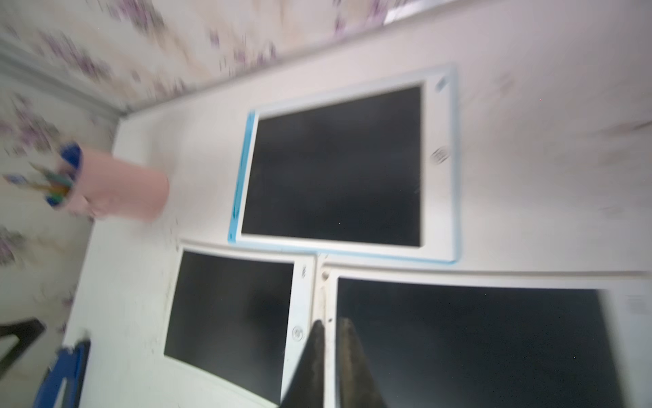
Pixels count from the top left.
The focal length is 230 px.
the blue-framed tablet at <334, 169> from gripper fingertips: 19.9 cm
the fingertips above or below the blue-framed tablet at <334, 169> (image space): below
